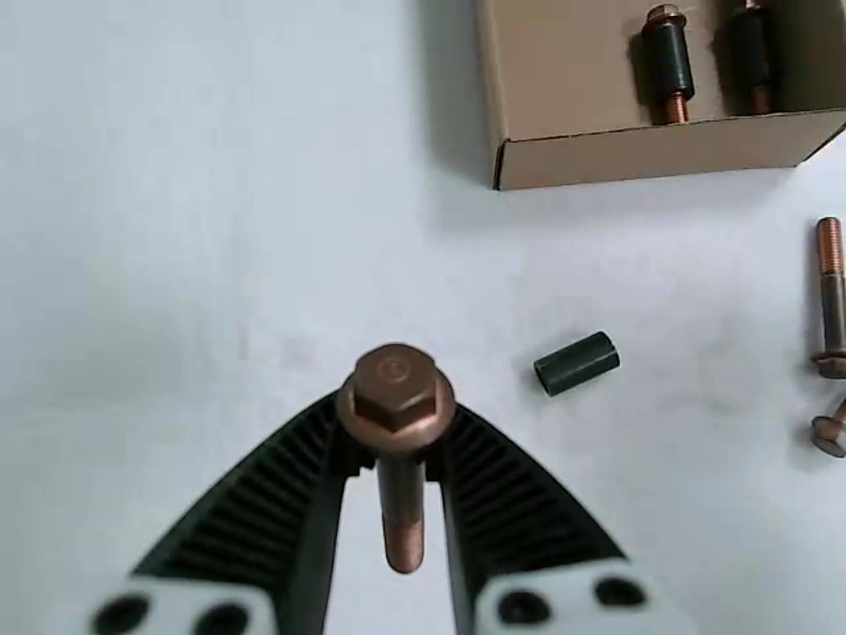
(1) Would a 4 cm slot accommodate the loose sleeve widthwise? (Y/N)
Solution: Y
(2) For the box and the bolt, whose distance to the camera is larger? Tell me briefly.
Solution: Farther: the box
